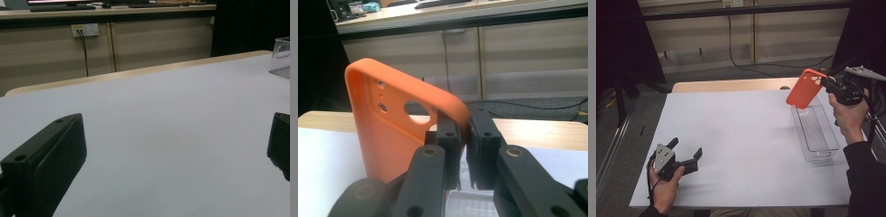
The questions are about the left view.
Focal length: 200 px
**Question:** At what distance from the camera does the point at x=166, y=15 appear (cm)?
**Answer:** 141.8 cm

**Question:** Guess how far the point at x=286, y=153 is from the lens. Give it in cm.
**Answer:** 7.9 cm

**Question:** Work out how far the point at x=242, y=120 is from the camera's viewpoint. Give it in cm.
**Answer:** 27.5 cm

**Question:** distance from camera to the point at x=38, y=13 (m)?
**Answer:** 1.177 m

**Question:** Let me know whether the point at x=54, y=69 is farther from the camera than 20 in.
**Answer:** yes

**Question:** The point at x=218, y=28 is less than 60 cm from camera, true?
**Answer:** no

